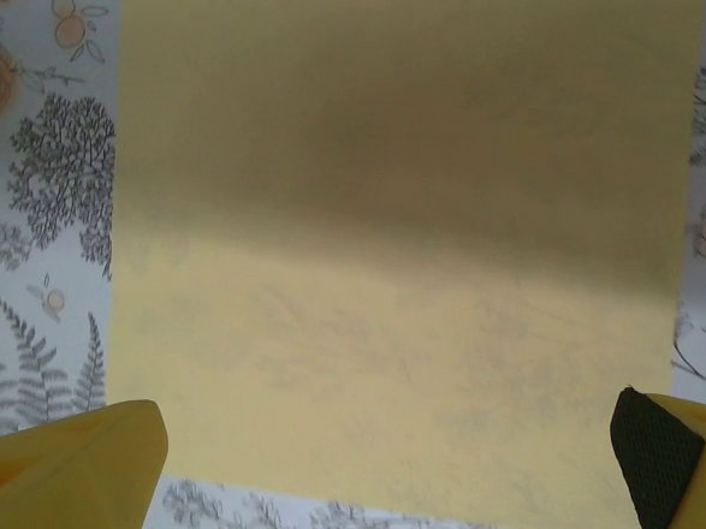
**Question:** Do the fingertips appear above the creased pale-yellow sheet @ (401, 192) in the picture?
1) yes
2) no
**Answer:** 2) no

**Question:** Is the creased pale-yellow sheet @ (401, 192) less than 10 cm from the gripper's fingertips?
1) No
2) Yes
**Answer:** 2) Yes

